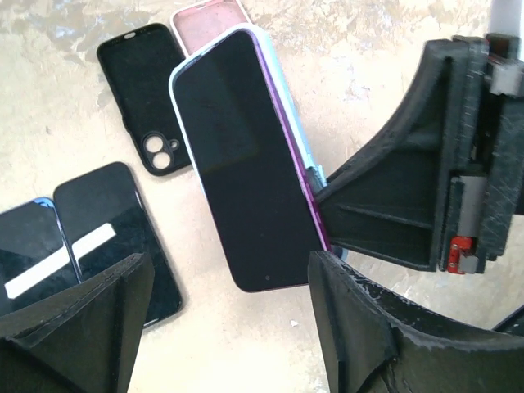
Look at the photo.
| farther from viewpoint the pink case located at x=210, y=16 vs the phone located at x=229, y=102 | The pink case |
